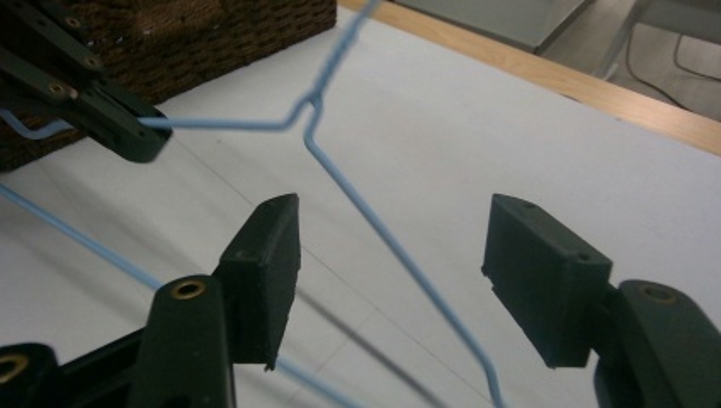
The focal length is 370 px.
Guess how far the spot at x=130, y=196 is from the lens. Round it. -> Around 11 inches.
For this image, determine the depth of the spot at x=62, y=191. Round it. -> Close to 11 inches.
Which object, the spot at x=533, y=366 or the spot at x=193, y=264, has more distance to the camera? -> The spot at x=193, y=264 is further.
is the spot at x=19, y=216 closer than 4.6 inches to the camera -> nope
Let me know the depth of the spot at x=397, y=102. Round it. -> It's roughly 14 inches from the lens.
please estimate depth for the spot at x=359, y=243
Round it. -> The camera is 10 inches from the spot at x=359, y=243.
